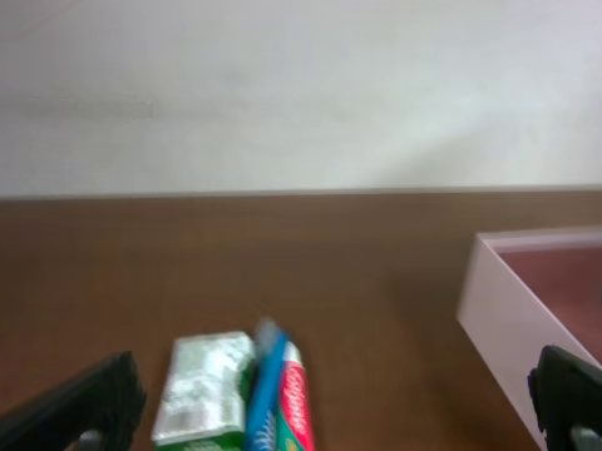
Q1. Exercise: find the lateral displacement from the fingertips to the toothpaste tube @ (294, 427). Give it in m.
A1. left 0.030 m

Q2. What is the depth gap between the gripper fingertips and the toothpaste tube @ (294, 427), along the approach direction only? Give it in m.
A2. 0.103 m

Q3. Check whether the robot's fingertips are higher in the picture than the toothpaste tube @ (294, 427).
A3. yes

